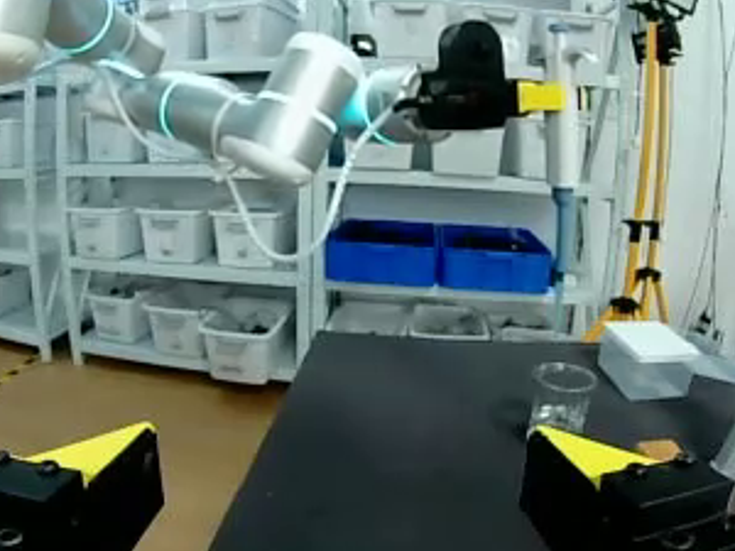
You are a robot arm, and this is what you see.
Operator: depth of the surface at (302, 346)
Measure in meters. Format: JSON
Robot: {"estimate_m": 2.09}
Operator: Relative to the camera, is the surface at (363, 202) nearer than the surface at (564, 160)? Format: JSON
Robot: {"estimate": false}
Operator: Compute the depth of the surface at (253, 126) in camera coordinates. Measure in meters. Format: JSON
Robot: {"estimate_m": 0.55}
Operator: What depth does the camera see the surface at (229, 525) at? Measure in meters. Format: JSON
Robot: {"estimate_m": 0.38}
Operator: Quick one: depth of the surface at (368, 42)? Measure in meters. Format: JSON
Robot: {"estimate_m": 2.01}
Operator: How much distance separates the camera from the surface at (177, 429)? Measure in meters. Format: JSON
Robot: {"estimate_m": 1.81}
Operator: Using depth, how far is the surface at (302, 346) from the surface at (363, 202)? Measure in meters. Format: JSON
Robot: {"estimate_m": 0.77}
